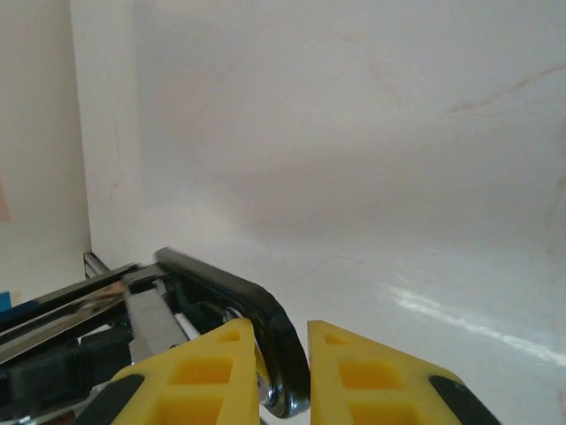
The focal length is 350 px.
Work out whether pixel (317, 30) or pixel (49, 189) is the more distant one.
pixel (49, 189)
Quick one: pixel (332, 225) nearer the lens than pixel (235, 107)? Answer yes or no.
yes
Pixel (149, 95) further away than pixel (203, 375)? Answer yes or no.
yes
Pixel (271, 243) — depth?
approximately 226 millimeters
Quick check: how far is pixel (235, 107) from pixel (271, 243)?
approximately 96 millimeters
